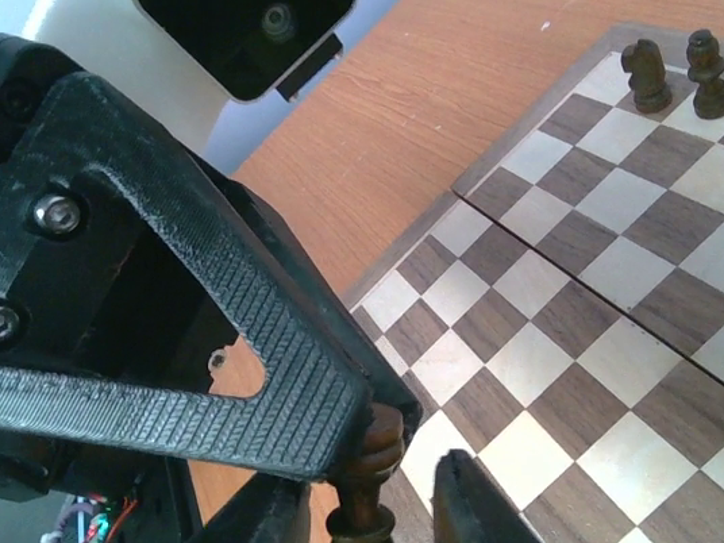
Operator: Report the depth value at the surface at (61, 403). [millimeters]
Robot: About 83 millimeters.
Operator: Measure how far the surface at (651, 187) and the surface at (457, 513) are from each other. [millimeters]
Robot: It's about 229 millimeters.
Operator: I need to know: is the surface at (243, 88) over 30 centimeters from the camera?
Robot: No.
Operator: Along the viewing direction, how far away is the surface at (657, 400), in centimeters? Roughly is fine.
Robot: 20 centimeters.
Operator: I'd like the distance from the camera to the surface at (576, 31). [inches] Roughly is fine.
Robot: 15 inches, roughly.
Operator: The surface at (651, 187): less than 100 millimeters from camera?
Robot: No.
